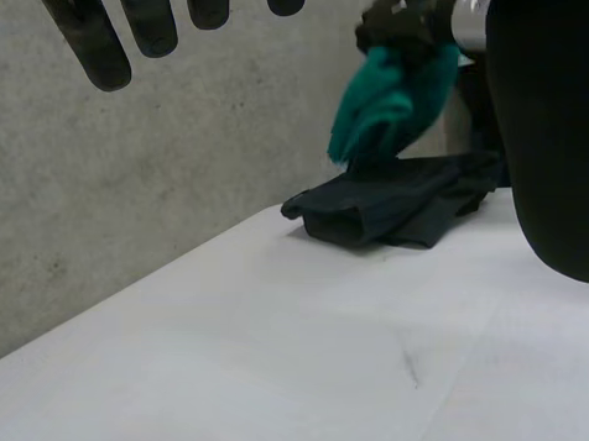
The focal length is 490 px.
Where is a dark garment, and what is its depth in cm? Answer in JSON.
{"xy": [394, 201], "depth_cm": 57.0}
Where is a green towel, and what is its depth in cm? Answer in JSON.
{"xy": [389, 106], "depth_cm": 61.4}
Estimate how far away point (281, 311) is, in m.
0.513
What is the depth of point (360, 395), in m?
0.352
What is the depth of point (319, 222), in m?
0.679
